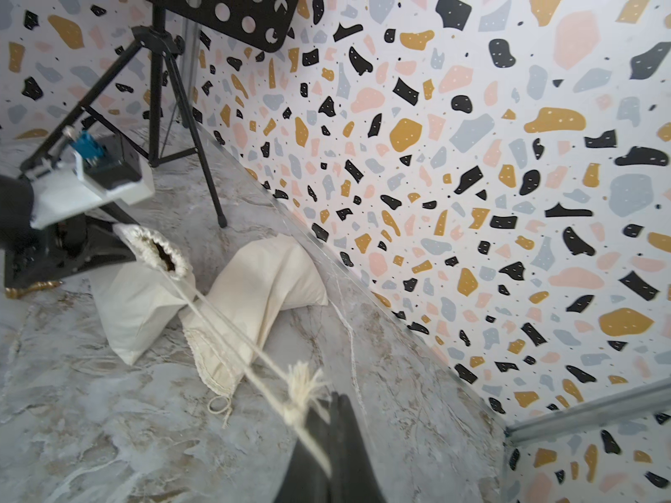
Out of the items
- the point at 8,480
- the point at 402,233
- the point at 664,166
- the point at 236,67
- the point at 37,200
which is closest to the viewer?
the point at 37,200

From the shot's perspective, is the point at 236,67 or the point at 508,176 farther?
the point at 236,67

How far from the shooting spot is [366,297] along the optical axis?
2.324 ft

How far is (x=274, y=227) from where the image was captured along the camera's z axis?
2.323 ft

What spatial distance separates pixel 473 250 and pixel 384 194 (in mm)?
214

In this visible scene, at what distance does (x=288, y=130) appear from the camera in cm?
68.3

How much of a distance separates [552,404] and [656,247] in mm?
354

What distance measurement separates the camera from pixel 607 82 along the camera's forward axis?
39.8 centimetres

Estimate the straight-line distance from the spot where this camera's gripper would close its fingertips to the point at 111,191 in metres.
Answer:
0.253

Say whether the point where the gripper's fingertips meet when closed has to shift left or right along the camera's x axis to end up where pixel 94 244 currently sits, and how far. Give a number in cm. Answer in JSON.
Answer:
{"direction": "left", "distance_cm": 21.8}

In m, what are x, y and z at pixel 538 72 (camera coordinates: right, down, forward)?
(0.305, -0.252, 0.428)

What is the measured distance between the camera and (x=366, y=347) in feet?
2.030

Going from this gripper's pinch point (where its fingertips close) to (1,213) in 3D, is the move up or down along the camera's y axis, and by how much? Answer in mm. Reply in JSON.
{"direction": "up", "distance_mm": 77}

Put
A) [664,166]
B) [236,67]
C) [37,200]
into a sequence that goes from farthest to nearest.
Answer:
[236,67], [664,166], [37,200]

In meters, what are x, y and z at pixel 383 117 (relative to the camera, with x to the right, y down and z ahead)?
(0.096, -0.250, 0.565)

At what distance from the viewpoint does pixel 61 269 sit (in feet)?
0.803

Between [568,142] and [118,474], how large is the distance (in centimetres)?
75.6

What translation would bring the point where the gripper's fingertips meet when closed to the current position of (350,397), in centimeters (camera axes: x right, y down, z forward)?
(2.9, 20.6, 43.9)

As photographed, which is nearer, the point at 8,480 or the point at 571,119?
the point at 8,480

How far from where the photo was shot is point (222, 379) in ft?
1.477

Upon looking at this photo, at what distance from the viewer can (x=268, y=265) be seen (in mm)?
515

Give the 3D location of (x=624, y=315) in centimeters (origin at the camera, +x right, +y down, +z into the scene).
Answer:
(49.2, 10.1, 48.9)

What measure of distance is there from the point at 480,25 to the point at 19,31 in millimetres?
787

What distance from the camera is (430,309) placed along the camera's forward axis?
2.227 ft

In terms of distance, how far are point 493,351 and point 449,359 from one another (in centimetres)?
10.5

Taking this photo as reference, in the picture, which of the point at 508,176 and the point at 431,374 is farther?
the point at 431,374

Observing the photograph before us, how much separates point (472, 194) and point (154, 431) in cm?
62.3
